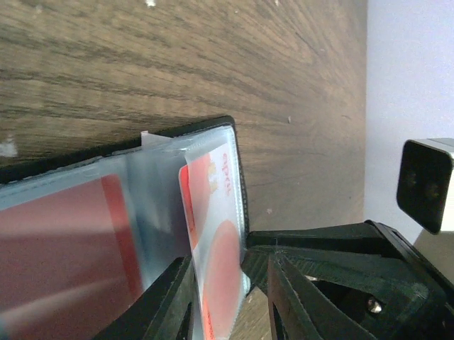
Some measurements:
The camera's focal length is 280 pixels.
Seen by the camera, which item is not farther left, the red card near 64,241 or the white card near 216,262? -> The white card.
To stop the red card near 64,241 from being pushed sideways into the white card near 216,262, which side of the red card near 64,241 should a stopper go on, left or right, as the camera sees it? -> Right.
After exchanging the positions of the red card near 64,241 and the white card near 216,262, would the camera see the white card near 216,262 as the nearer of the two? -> Yes.
